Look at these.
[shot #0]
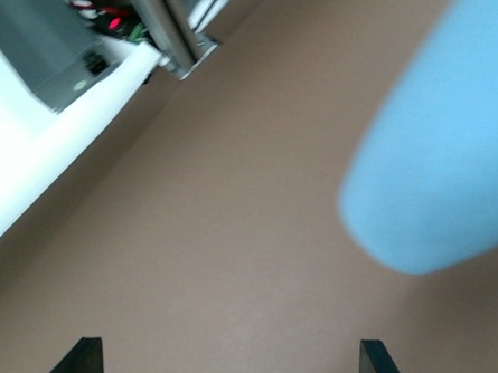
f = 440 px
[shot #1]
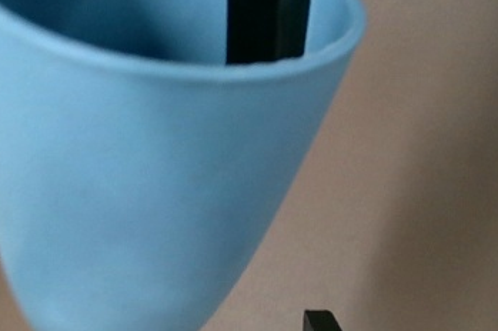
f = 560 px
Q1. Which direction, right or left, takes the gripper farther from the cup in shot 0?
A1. left

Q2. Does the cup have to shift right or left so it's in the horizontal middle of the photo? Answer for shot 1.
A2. right

